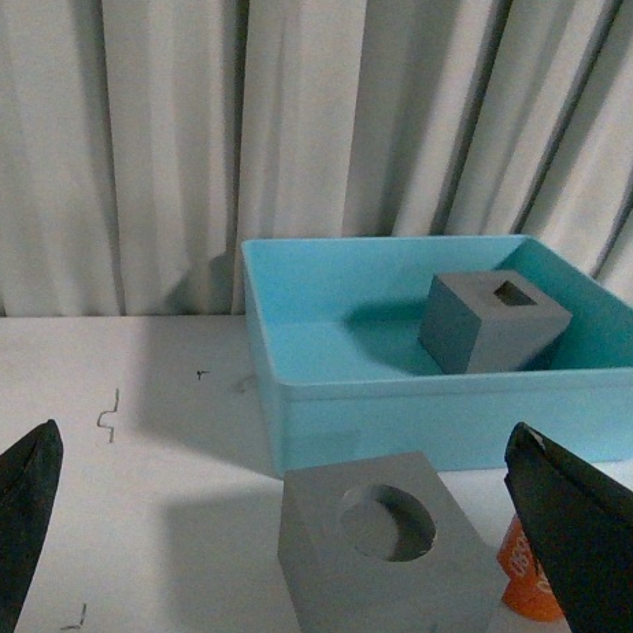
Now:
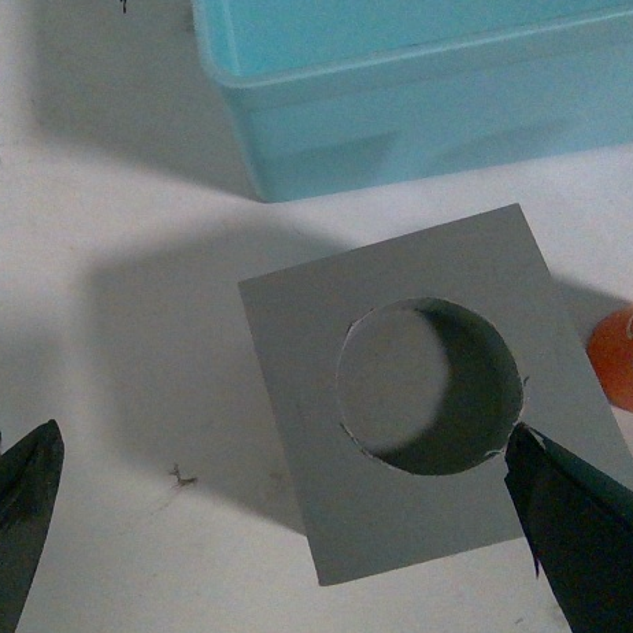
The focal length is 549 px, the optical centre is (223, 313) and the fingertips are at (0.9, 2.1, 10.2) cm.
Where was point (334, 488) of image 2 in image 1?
[345, 569]
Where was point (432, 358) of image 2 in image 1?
[389, 524]
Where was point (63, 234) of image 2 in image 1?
[149, 484]
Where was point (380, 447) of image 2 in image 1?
[368, 554]
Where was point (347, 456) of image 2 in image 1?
[352, 555]
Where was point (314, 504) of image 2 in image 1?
[332, 579]
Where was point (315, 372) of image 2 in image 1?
[329, 512]
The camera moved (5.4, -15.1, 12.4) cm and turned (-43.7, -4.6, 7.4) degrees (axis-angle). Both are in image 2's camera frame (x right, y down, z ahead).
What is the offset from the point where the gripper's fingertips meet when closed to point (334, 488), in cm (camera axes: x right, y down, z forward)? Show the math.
Same point in image 1: (345, 569)
Lens distortion: small
Without the rotation = (345, 569) rotated by (43.7, 4.6, -7.4) degrees = (393, 108)
Disparity in y = 108 − 488 = -380 px
Pixels from centre = 108 − 313 = -205 px
Depth = (focal length × move down − pixels from centre × move ahead) / disparity = (549 × (-15.1) − (-205) × 12.4) / (-380) = (-8289.9 − (-2542)) / (-380) = -5747.9 / (-380) = 15.1 cm
Right of the camera = (x − centre x) × depth / focal length = (334 − 223) × 15.1 / 549 = 3.1 cm
Down from the camera = (y − centre y) × depth / focal length = (488 − 313) × 15.1 / 549 = 4.8 cm
From the fingertips = (right, down, depth) − fingertips = (3.1, 4.8, 15.1) − (0.9, 2.1, 10.2) = (2.2, 2.7, 4.9) cm
Between the fingers? no
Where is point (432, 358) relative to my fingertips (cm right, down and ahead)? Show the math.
Same point in image 1: (389, 524)
Lens distortion: small
Without the rotation = (389, 524) rotated by (43.7, 4.6, -7.4) degrees = (444, 55)
Disparity in y = 55 − 358 = -303 px
Pixels from centre = 55 − 313 = -258 px
Depth = (focal length × move down − pixels from centre × move ahead) / disparity = (549 × (-15.1) − (-258) × 12.4) / (-303) = (-8289.9 − (-3199.2)) / (-303) = -5090.7 / (-303) = 16.8 cm
Right of the camera = (x − centre x) × depth / focal length = (432 − 223) × 16.8 / 549 = 6.4 cm
Down from the camera = (y − centre y) × depth / focal length = (358 − 313) × 16.8 / 549 = 1.4 cm
From the fingertips = (right, down, depth) − fingertips = (6.4, 1.4, 16.8) − (0.9, 2.1, 10.2) = (5.5, -0.7, 6.6) cm
Between the fingers? no
